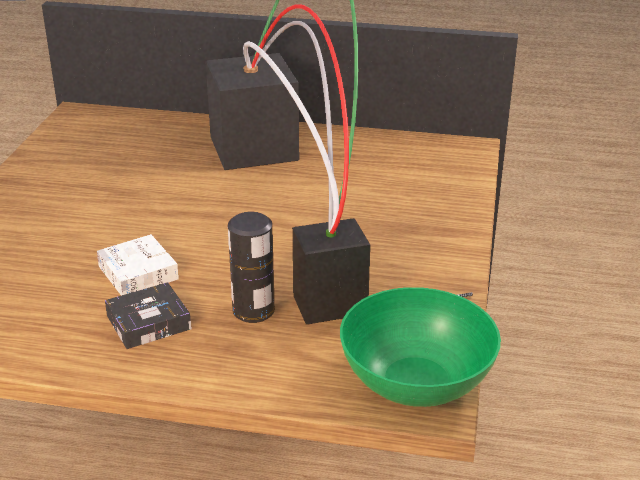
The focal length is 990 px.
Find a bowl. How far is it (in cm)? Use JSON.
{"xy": [419, 345], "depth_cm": 117.1}
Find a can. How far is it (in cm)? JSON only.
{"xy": [251, 266], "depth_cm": 117.2}
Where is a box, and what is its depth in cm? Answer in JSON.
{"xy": [137, 265], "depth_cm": 128.2}
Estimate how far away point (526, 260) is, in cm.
246.6
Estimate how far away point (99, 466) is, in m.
1.87
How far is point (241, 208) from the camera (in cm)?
145.6
